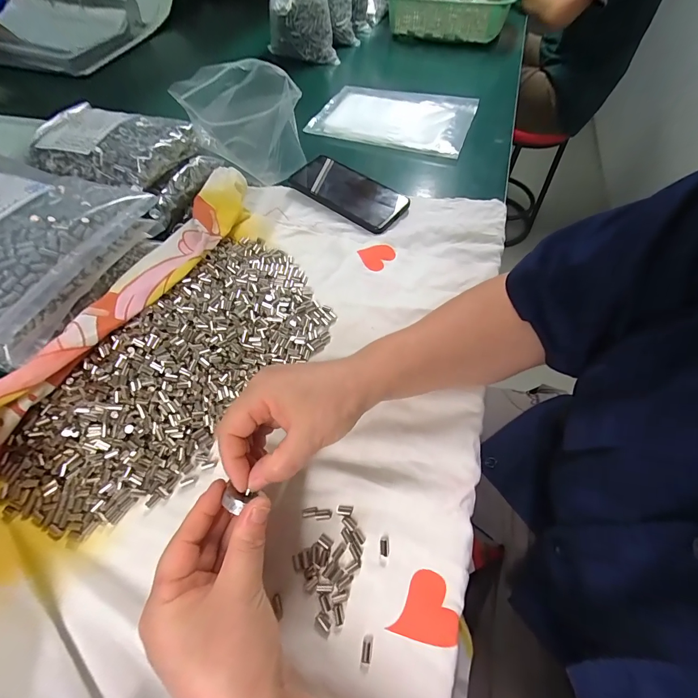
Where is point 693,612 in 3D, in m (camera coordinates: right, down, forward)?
(0.165, 0.126, 0.169)

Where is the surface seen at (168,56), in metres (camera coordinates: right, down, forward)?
(-0.466, -0.754, 0.911)

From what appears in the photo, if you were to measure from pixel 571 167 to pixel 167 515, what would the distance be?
5.239 ft

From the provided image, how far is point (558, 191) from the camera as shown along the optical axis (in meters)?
1.400

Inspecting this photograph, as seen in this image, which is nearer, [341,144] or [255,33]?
[341,144]

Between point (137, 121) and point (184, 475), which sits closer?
point (184, 475)

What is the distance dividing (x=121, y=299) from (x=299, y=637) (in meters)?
0.309

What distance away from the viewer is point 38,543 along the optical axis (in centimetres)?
26.1

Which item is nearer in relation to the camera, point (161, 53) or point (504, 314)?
point (504, 314)

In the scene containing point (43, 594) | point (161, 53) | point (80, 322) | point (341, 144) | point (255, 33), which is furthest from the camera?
point (255, 33)

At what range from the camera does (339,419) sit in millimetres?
234

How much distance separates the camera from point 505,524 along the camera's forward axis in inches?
16.73

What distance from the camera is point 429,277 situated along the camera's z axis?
41.6 centimetres

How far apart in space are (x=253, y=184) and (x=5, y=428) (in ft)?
1.317

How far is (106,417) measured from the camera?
0.299 metres

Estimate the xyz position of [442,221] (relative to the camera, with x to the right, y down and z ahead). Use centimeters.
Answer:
(12.4, -17.0, 46.9)

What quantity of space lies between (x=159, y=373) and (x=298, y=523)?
176 mm

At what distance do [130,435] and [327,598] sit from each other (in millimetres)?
201

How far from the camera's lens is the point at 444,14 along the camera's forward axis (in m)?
0.784

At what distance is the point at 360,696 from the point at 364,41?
118.3 cm

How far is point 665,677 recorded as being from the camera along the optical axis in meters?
0.165

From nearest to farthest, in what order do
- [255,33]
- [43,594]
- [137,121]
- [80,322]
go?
[43,594] < [80,322] < [137,121] < [255,33]

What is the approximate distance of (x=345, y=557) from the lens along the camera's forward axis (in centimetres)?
25.7
